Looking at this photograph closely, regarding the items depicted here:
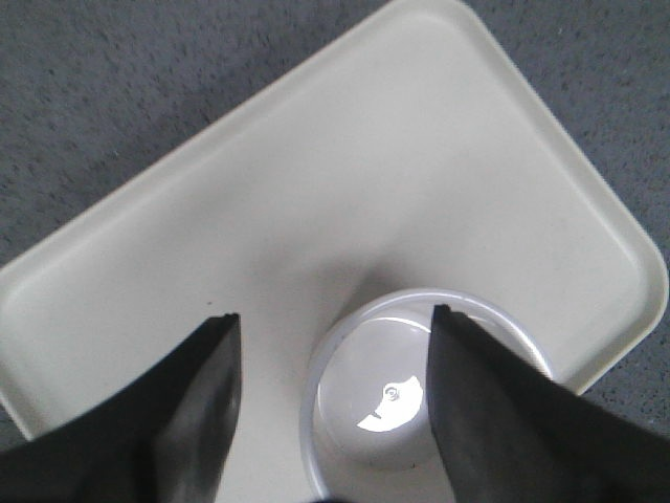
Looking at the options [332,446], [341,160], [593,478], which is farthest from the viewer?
[341,160]

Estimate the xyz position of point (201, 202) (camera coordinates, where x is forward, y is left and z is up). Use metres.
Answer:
(0.264, 0.069, 0.013)

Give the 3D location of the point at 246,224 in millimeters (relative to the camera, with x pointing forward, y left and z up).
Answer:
(265, 46, 2)

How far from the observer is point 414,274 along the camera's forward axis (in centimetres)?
27.0

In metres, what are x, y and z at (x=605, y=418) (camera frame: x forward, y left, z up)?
(0.073, -0.038, -0.027)

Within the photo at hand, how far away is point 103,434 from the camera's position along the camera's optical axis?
6.9 centimetres

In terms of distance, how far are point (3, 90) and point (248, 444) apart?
218mm

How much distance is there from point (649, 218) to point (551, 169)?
0.063 meters

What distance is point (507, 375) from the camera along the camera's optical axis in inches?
3.38

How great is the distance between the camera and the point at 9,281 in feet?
0.797

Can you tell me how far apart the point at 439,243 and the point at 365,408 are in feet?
0.303

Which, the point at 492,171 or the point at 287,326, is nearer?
the point at 287,326

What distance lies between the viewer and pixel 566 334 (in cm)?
27.3

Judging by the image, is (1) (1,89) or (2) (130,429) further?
(1) (1,89)

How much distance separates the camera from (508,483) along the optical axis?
0.264 feet

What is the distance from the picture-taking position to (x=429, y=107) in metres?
0.285

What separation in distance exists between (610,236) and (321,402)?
0.181m

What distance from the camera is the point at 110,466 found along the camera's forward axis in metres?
0.061

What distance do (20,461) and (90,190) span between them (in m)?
0.224

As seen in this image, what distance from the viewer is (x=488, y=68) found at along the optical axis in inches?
11.45

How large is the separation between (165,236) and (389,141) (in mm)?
128

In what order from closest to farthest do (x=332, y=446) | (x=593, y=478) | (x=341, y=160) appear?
1. (x=593, y=478)
2. (x=332, y=446)
3. (x=341, y=160)
